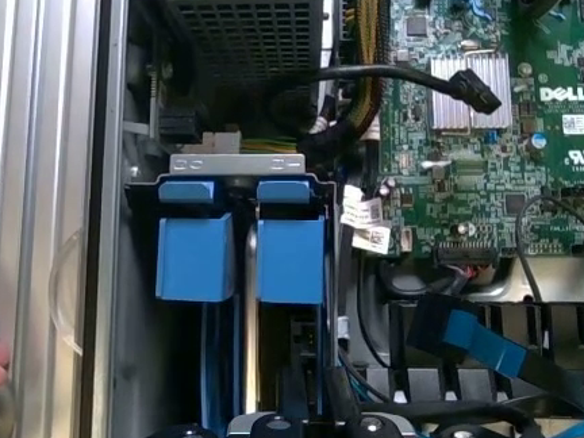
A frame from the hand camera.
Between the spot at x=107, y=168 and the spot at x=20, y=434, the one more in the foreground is the spot at x=107, y=168.
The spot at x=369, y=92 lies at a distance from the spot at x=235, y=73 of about 6 cm.
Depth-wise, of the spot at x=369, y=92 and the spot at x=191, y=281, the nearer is the spot at x=191, y=281.
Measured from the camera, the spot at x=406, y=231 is 31 cm away.
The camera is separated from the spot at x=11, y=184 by 35 cm.
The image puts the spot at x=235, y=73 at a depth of 24 cm.
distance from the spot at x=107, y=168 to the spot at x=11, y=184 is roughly 23 cm
